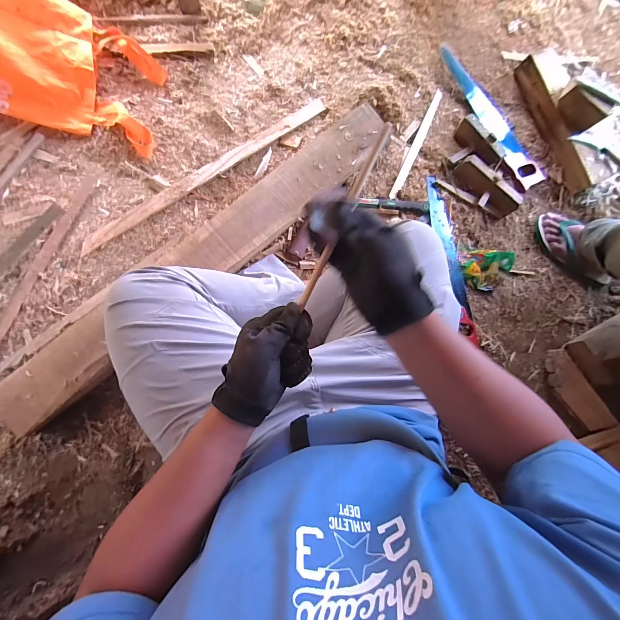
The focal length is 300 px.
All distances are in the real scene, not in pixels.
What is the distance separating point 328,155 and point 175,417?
2.229 ft

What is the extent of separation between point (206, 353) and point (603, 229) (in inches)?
34.80

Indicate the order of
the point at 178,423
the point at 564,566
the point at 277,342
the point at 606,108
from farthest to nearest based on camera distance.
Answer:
the point at 606,108, the point at 178,423, the point at 277,342, the point at 564,566

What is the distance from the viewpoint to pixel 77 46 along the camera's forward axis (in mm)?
713

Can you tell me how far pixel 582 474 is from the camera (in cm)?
27.4

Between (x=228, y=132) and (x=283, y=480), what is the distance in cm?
84.3

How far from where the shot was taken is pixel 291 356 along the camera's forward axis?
355mm

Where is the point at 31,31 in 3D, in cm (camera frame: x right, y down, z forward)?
(-61.5, -61.6, 67.2)

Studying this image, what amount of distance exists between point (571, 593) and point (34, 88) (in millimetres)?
1158

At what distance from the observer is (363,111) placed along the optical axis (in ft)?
2.561

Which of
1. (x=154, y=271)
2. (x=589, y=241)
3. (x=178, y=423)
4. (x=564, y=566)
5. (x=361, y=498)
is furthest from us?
(x=589, y=241)

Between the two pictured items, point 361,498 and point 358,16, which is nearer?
point 361,498

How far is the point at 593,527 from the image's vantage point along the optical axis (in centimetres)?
22.2

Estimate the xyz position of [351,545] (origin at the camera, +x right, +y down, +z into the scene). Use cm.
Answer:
(3.3, 19.1, 24.7)

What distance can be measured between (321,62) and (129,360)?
930 mm

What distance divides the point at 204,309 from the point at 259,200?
0.322 metres

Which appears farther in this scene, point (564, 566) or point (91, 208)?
point (91, 208)

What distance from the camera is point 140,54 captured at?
760 millimetres

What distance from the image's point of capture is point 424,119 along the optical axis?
849mm

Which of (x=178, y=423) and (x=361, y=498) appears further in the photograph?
(x=178, y=423)

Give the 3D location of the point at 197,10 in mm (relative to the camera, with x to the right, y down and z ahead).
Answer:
(-300, -794, 808)

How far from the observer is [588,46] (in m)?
0.982

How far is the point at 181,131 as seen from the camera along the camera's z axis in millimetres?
791
